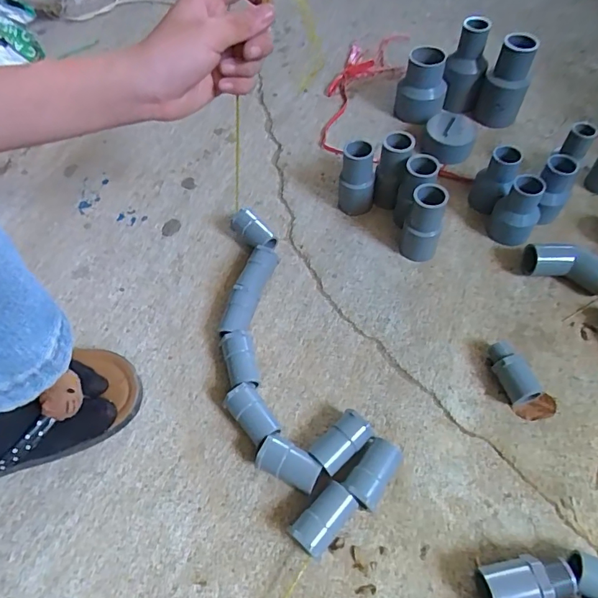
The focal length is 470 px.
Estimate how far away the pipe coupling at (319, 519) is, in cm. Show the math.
Opposite edges: (348, 491), (300, 546)
Real span: about 5.6 cm
Span in the image = sqrt((348 - 300)^2 + (546 - 491)^2) = 73 px
Distance from the camera = focal length * real span / span in the image = 470 * 5.6 / 73 = 36.1 cm
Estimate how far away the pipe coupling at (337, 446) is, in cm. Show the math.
Opposite edges: (319, 463), (364, 419)
Real span: about 5.3 cm
Span in the image = sqrt((364 - 319)^2 + (463 - 419)^2) = 63 px
Distance from the camera = focal length * real span / span in the image = 470 * 5.3 / 63 = 39.5 cm
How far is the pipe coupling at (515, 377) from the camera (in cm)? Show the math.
Opposite edges: (496, 342), (528, 401)
Real span: about 6.1 cm
Span in the image = sqrt((528 - 496)^2 + (401 - 342)^2) = 67 px
Distance from the camera = focal length * real span / span in the image = 470 * 6.1 / 67 = 42.8 cm
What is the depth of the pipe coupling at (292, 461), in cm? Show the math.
Opposite edges: (259, 448), (317, 479)
Real span: about 5.5 cm
Span in the image = sqrt((317 - 259)^2 + (479 - 448)^2) = 66 px
Distance from the camera = focal length * real span / span in the image = 470 * 5.5 / 66 = 39.2 cm
